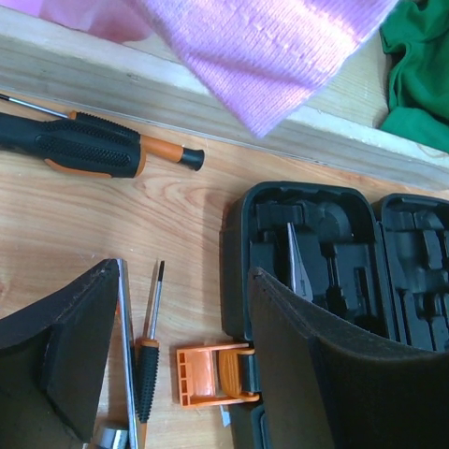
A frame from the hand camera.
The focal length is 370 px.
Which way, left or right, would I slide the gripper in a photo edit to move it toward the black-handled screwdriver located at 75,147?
left
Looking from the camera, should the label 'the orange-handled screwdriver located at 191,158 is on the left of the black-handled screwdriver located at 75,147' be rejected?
yes
